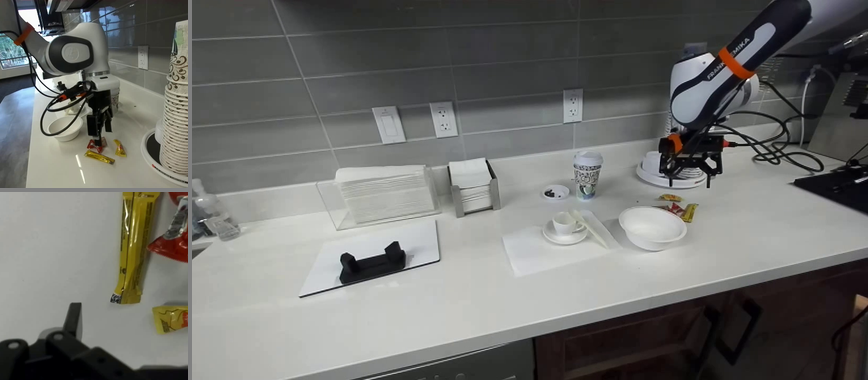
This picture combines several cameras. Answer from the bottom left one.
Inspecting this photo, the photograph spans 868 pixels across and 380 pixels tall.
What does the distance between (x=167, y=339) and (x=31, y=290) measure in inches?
5.94

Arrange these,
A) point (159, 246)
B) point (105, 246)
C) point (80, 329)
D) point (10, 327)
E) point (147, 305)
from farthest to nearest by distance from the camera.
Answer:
point (10, 327) → point (147, 305) → point (105, 246) → point (159, 246) → point (80, 329)

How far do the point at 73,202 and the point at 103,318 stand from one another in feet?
0.396

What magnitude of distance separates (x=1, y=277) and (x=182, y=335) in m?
0.196

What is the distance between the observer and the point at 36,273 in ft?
0.833

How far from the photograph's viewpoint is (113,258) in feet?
0.755

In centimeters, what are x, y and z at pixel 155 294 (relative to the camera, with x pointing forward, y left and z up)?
(24.0, -5.9, -0.9)

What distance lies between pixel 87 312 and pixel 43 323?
0.055m

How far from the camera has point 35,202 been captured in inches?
8.67

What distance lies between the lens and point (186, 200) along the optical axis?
17.6 centimetres

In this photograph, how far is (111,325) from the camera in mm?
266

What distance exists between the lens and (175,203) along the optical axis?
190mm

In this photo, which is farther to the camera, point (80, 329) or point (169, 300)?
point (169, 300)

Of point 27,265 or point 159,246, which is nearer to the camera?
point 159,246

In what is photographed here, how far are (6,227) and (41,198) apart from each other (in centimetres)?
4.6

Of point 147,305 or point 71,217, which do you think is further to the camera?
point 147,305

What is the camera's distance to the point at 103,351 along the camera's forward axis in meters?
0.098

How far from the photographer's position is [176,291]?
0.765 feet

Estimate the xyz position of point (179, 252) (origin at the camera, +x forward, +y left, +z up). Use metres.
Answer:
(0.198, -0.069, 0.027)

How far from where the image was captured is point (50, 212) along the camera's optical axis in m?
0.221

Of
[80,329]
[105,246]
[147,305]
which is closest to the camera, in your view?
[80,329]

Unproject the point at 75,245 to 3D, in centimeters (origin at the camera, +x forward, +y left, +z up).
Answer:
(23.2, 1.7, 3.8)

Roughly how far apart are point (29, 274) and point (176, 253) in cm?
14.4
